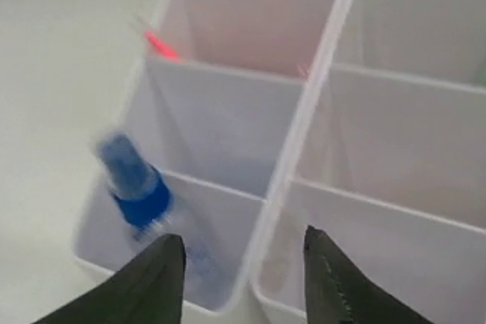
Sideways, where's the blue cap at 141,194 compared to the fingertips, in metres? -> left 0.045
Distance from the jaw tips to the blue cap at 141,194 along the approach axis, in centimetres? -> 6.3
